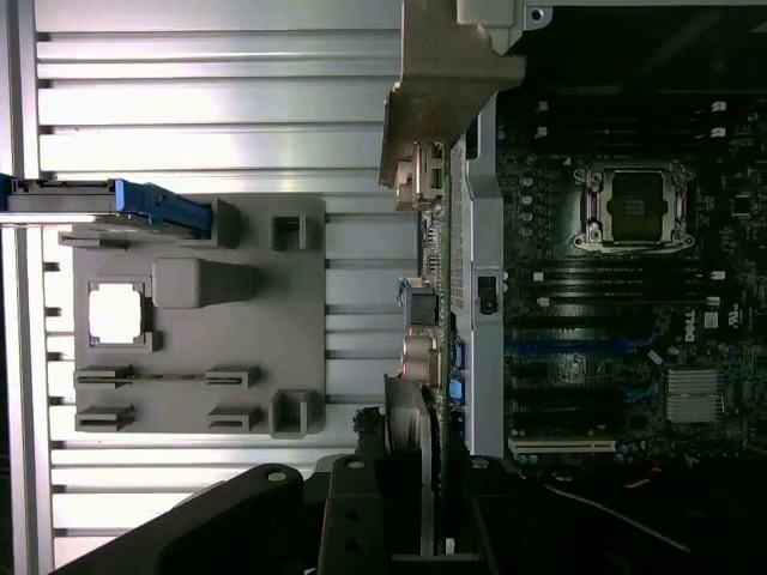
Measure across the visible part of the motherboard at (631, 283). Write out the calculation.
Physical span ≈ 30.3 cm
Edges: (631, 97), (631, 461)
Apparent span = 461 - 97 = 364 px
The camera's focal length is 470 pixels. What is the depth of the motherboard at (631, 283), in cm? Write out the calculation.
Depth = focal length · physical span / apparent span = 470 · 30.3 / 364 = 39.1 cm
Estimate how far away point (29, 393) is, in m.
0.42
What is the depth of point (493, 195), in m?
0.24
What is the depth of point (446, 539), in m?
0.12
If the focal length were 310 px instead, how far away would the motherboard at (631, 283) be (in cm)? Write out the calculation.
Depth = focal length · physical span / apparent span = 310 · 30.3 / 364 = 25.8 cm
